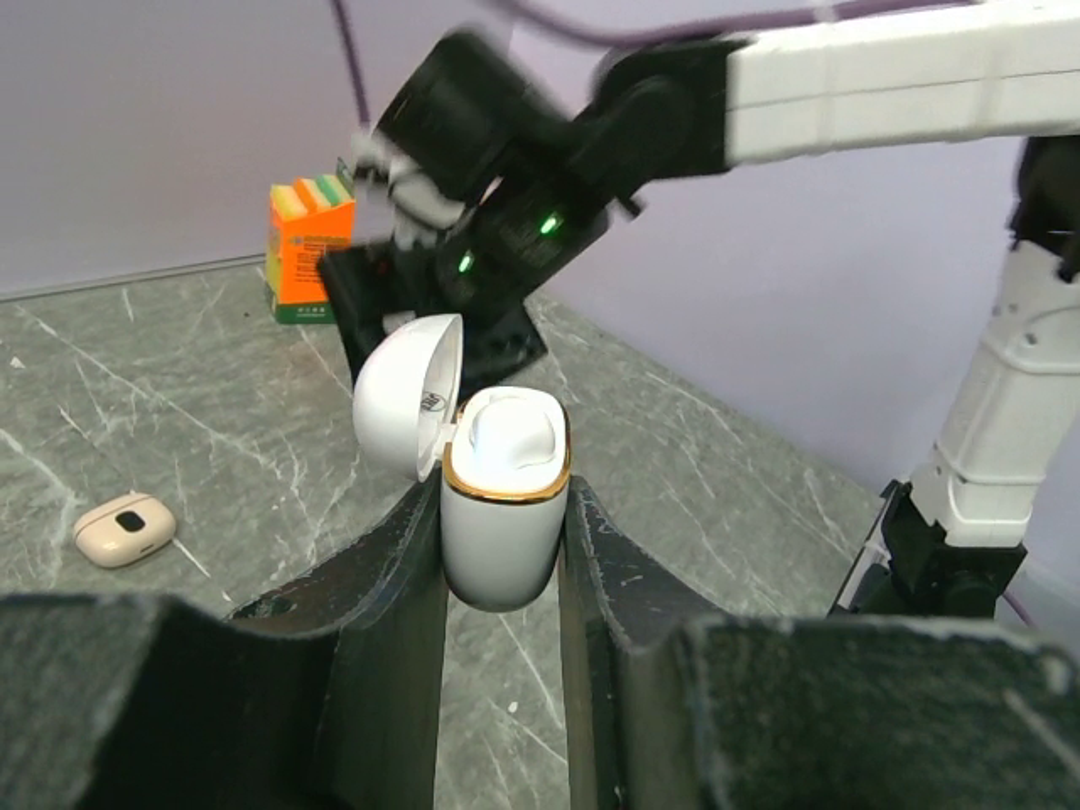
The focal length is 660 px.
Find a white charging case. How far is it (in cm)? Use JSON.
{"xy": [500, 446], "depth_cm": 11.5}
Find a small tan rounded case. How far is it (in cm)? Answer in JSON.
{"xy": [129, 527], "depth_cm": 41.5}
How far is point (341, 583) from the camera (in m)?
0.084
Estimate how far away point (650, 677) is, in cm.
4.4
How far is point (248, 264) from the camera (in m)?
0.778
